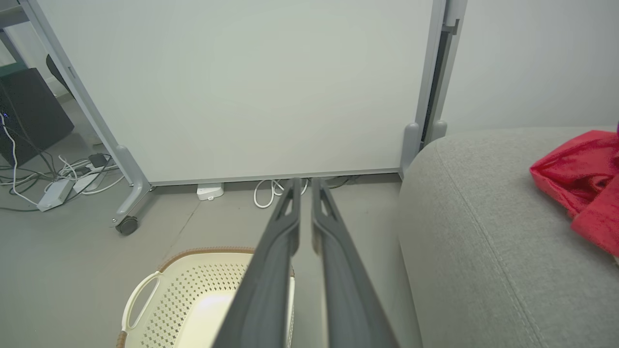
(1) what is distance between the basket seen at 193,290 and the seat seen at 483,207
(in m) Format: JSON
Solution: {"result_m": 0.598}
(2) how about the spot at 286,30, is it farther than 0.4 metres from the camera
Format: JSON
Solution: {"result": true}
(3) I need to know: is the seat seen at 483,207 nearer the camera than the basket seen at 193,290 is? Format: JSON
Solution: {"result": true}
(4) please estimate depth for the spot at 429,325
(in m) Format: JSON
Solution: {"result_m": 0.329}
